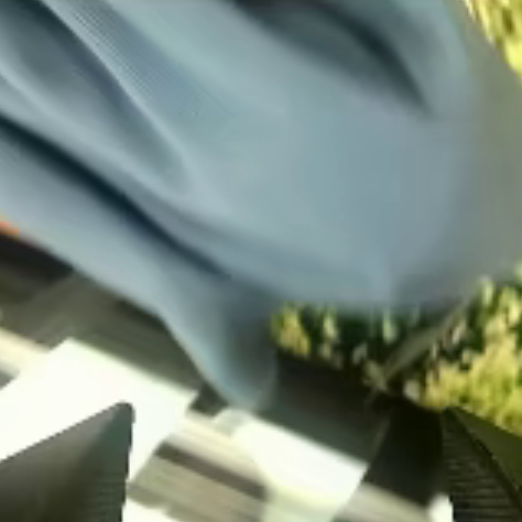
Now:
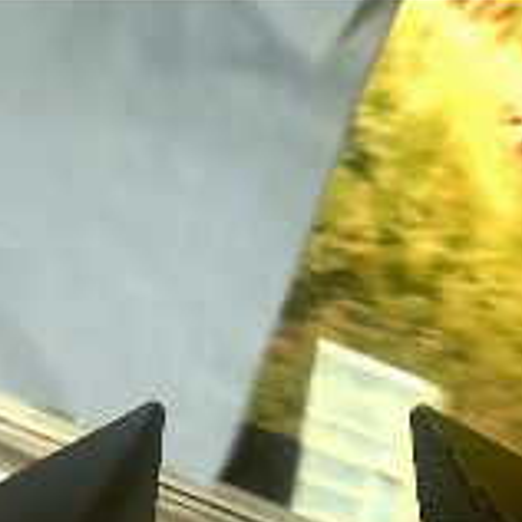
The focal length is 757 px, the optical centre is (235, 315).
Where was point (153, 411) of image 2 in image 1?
on the gripper
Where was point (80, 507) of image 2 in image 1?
on the gripper
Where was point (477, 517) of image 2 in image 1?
on the gripper
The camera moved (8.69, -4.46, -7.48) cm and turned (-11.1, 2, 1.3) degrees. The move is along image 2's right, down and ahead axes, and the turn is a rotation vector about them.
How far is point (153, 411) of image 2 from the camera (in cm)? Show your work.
In image 1: it moves with the camera, so can't triangulate
Depth ≈ 16.3 cm
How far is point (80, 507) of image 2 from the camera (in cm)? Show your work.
In image 1: it moves with the camera, so can't triangulate
Depth ≈ 12.4 cm
